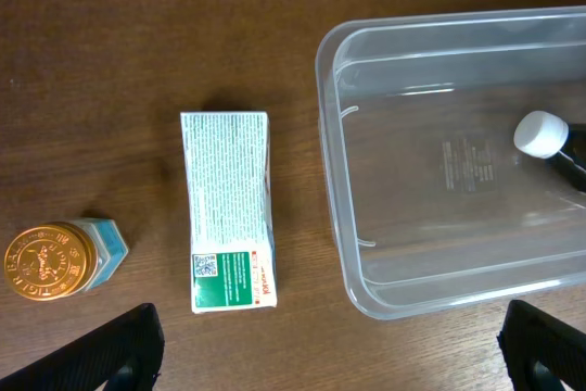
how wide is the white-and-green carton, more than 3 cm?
yes

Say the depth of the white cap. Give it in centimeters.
24.4 cm

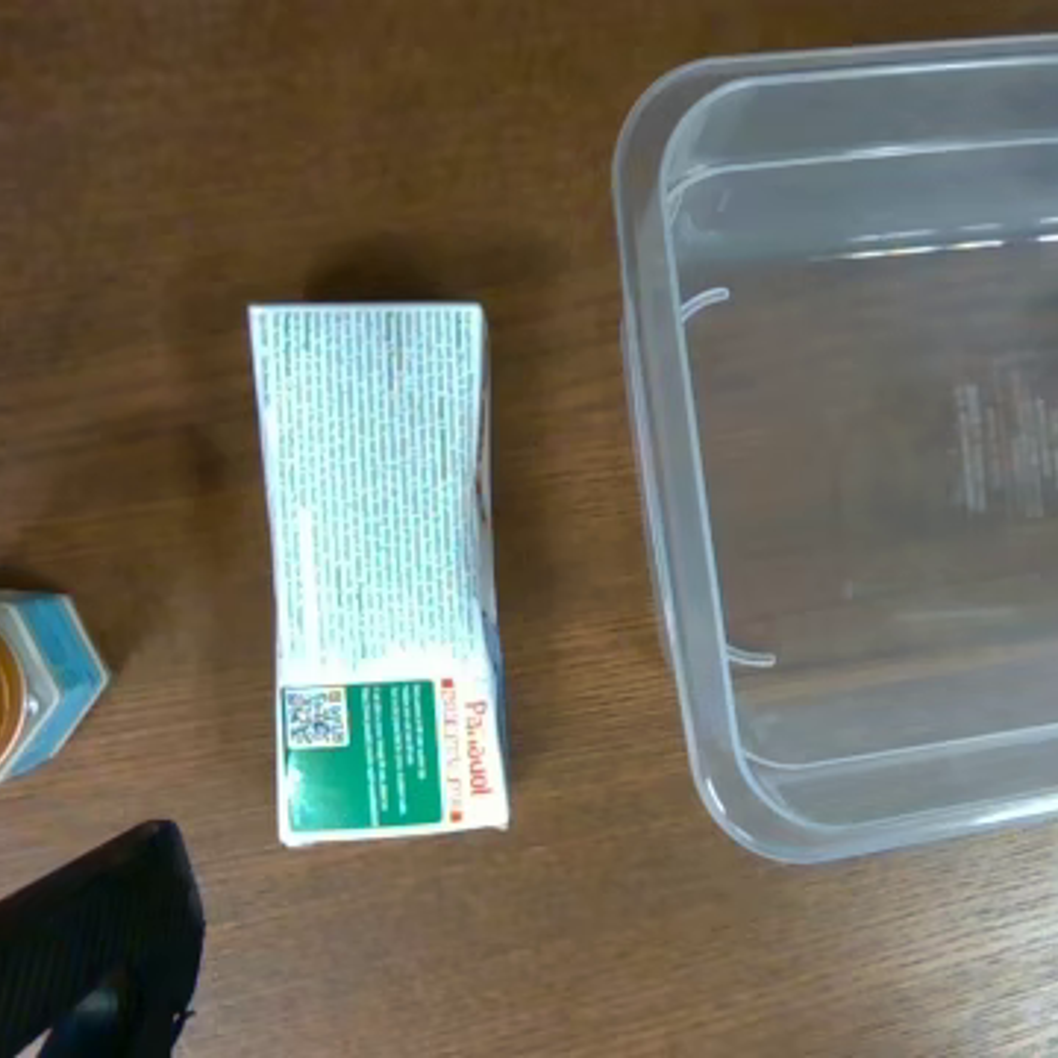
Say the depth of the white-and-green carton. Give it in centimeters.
20.9 cm

